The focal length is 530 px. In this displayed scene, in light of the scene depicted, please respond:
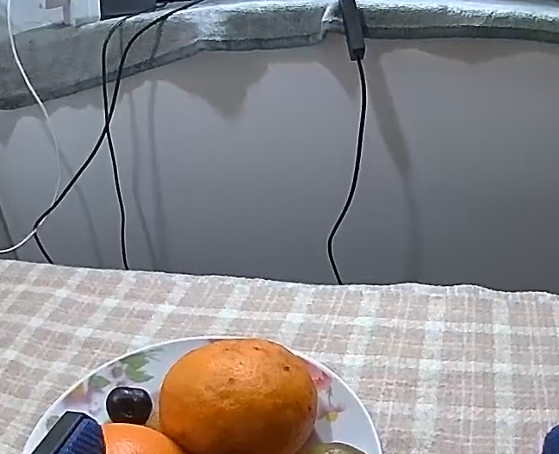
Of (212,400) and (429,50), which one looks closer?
(212,400)

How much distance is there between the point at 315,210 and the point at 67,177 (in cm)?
30.6

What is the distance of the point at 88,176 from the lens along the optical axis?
60.3cm

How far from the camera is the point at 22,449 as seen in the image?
10.82 inches

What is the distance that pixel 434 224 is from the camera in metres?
0.522

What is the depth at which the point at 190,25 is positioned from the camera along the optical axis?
0.476 m

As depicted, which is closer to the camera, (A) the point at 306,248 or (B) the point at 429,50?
(B) the point at 429,50

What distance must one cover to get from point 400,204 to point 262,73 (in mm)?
187

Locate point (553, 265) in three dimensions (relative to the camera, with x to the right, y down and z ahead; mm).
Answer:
(287, 37, 505)

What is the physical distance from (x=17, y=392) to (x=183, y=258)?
1.055 ft

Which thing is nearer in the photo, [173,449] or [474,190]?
[173,449]

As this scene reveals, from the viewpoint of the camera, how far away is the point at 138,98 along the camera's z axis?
0.539 metres

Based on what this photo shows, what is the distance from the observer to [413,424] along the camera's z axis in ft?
0.897

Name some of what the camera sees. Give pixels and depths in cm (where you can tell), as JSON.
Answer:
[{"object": "checked-cloth desk", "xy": [487, 347], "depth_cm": 32.0}, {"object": "flowered white china plate", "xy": [359, 441]}]

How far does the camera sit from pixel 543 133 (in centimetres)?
44.6

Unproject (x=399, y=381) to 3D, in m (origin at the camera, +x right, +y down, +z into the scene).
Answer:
(0.071, 0.092, 0.303)

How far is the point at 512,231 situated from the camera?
501 millimetres

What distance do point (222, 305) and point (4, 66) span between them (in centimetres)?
41.0
